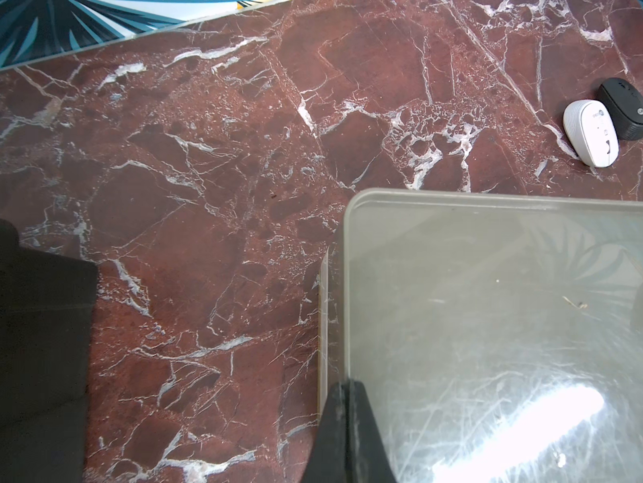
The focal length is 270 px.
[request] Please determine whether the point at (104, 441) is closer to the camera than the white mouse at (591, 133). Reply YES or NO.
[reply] YES.
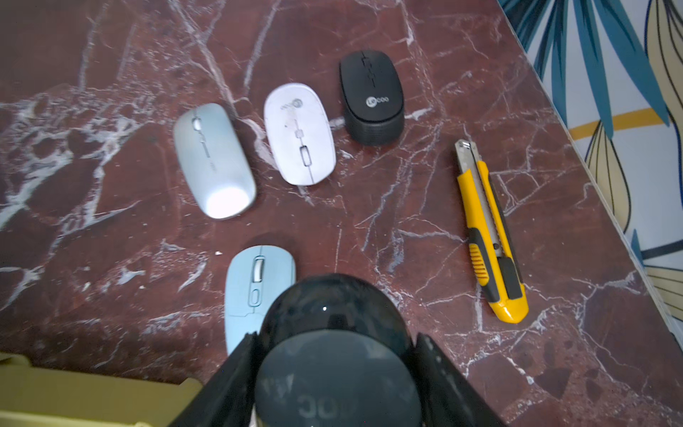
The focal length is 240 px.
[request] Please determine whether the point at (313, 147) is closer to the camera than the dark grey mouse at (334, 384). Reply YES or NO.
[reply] NO.
